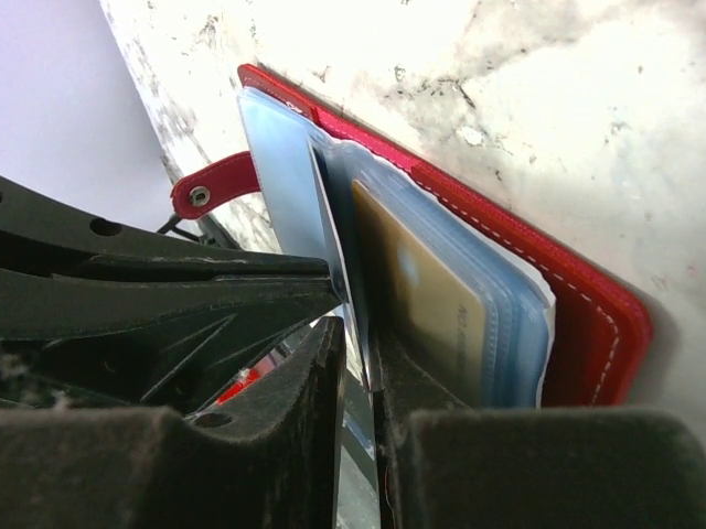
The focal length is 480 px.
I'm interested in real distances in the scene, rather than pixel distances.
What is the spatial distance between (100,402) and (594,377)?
0.500 ft

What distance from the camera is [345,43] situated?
4.49 inches

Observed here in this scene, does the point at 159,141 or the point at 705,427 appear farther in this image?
the point at 159,141

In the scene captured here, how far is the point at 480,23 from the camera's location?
0.245ft

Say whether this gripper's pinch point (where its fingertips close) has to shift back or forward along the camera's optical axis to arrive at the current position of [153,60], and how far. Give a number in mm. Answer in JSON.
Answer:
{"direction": "forward", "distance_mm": 232}

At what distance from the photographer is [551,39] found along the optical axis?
65 millimetres

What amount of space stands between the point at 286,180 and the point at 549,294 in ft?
0.364

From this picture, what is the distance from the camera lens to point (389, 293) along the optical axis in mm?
125

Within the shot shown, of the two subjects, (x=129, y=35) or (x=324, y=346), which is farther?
(x=129, y=35)

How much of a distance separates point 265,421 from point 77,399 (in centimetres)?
11.6

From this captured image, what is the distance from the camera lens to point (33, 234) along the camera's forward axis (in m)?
0.146

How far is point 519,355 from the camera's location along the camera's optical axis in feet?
0.277

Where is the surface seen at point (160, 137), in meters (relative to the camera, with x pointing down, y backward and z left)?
(-0.159, -0.606, 0.239)

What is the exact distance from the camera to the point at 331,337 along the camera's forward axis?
0.402 ft

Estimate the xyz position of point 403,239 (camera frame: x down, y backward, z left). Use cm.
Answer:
(-0.5, -10.6, -1.1)

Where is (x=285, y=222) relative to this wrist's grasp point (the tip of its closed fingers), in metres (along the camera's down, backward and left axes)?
(-0.036, -0.037, 0.027)

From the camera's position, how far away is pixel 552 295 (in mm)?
76

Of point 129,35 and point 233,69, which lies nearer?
point 233,69

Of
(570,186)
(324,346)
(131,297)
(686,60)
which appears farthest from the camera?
(131,297)

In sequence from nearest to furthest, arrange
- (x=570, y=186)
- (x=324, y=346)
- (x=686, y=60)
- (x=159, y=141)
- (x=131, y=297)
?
(x=686, y=60) → (x=570, y=186) → (x=324, y=346) → (x=131, y=297) → (x=159, y=141)

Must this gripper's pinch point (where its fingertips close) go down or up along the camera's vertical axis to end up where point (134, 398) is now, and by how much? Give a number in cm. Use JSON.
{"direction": "down", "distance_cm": 2.7}

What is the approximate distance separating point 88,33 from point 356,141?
0.611m

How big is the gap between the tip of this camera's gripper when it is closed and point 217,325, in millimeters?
50

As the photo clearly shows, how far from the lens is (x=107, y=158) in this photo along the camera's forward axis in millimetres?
650

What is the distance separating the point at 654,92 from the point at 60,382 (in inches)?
6.56

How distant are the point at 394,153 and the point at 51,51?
63.2 cm

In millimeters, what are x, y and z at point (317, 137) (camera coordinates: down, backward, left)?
(-36, -135, 10)
